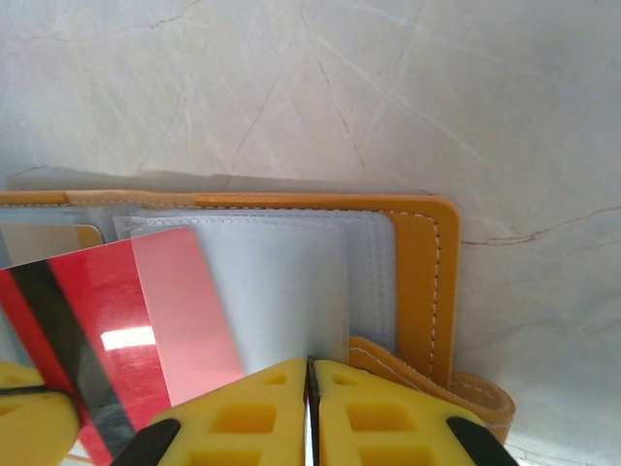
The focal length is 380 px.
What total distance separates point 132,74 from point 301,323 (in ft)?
0.23

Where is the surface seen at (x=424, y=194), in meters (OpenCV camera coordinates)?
(0.023, -0.008, 0.074)

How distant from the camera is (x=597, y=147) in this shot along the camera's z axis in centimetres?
6.2

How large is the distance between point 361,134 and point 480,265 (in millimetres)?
35

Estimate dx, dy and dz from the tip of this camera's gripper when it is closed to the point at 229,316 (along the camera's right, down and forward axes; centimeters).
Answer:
(-2.0, -1.5, 0.1)

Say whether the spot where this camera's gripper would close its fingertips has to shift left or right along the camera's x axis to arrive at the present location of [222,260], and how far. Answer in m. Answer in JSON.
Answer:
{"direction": "left", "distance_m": 0.021}

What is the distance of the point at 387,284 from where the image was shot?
0.08 metres

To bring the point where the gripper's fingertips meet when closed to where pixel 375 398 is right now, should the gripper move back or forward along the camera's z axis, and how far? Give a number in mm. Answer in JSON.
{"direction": "back", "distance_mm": 23}

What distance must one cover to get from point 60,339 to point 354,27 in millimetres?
101

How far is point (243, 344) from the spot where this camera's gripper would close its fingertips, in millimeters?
19

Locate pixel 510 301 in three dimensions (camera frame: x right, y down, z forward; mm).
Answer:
(41, 13, 75)

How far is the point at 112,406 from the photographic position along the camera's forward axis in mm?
106

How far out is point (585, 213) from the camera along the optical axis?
0.215ft

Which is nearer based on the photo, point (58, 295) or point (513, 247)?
point (513, 247)

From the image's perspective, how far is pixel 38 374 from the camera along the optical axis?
0.345ft

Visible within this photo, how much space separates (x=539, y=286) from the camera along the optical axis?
0.07 m

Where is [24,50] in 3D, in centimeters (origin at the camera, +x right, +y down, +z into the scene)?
(-7.4, -4.8, 10.0)

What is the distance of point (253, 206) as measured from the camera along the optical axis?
0.09m

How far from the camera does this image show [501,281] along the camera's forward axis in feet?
0.24

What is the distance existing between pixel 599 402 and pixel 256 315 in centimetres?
7.3

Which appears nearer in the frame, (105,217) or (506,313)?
(506,313)

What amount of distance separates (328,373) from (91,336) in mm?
63

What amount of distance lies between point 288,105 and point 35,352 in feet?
0.30

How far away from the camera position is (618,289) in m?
0.07
